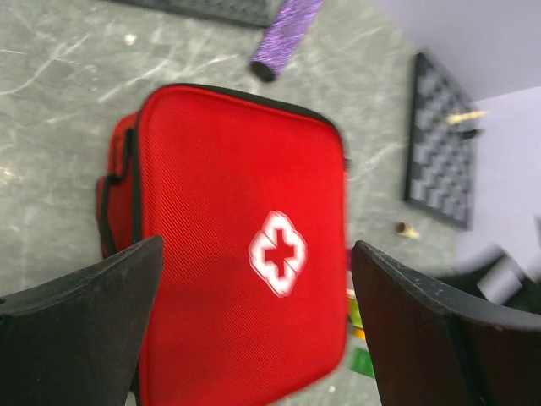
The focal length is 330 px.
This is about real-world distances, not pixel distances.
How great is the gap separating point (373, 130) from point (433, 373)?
534mm

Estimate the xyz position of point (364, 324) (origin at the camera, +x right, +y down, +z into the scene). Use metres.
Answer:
(0.037, 0.046, 0.126)

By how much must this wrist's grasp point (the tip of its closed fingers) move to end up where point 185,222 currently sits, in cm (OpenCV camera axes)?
(-5.1, -0.6, 7.5)

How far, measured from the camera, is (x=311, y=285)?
0.982 feet

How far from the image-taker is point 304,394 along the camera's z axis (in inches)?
17.26

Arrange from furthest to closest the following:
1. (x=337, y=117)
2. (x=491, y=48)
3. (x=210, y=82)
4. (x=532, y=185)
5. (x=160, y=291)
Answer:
1. (x=532, y=185)
2. (x=491, y=48)
3. (x=337, y=117)
4. (x=210, y=82)
5. (x=160, y=291)

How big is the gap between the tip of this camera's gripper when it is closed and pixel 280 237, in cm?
12.6

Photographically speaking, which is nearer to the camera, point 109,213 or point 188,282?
point 188,282

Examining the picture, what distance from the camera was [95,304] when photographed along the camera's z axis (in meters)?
0.091

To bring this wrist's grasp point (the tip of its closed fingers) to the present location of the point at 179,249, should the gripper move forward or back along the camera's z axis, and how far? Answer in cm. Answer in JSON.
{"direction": "forward", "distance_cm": 7.1}

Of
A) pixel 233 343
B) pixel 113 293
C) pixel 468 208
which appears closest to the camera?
pixel 113 293

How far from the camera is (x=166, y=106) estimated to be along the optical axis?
0.739 ft

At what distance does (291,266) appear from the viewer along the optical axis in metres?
0.281

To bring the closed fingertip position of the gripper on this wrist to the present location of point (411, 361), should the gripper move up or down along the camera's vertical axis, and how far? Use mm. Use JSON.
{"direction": "down", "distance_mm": 23}

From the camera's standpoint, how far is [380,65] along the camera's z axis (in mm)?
584

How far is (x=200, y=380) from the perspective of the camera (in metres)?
0.228

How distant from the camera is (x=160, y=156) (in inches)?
8.61

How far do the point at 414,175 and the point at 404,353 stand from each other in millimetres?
583

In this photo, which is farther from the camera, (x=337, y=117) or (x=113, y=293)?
(x=337, y=117)

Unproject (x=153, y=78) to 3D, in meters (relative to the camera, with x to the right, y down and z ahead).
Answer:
(-0.111, -0.122, 0.316)

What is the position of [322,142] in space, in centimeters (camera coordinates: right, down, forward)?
(5.1, -6.1, 32.0)

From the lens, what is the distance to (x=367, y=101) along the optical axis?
0.553m

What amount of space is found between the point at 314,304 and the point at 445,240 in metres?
0.572

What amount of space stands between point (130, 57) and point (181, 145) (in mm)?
138

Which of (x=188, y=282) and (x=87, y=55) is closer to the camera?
(x=188, y=282)

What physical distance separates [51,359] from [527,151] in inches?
36.95

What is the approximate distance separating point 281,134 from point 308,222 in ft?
0.264
